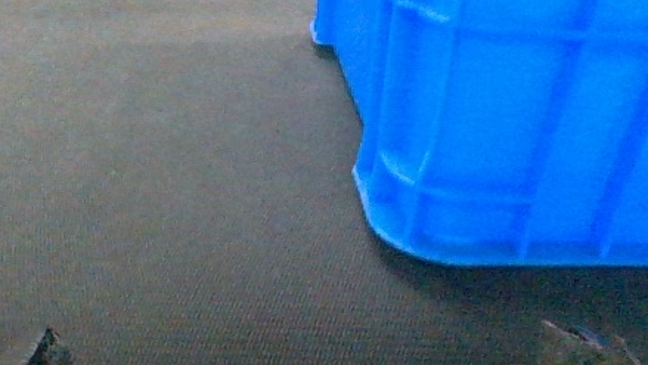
How big is the gap between the gripper tips and the blue crate at pixel (518,0), in mm? Answer in JSON.
Answer: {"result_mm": 132}
